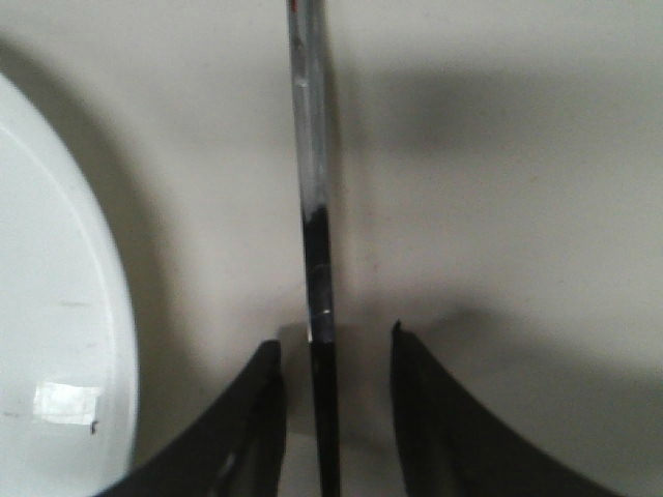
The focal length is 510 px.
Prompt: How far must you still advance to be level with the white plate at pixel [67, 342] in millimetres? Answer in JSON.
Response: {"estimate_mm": 12}

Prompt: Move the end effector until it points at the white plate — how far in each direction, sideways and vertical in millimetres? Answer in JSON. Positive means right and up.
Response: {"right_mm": -67, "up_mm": 2}

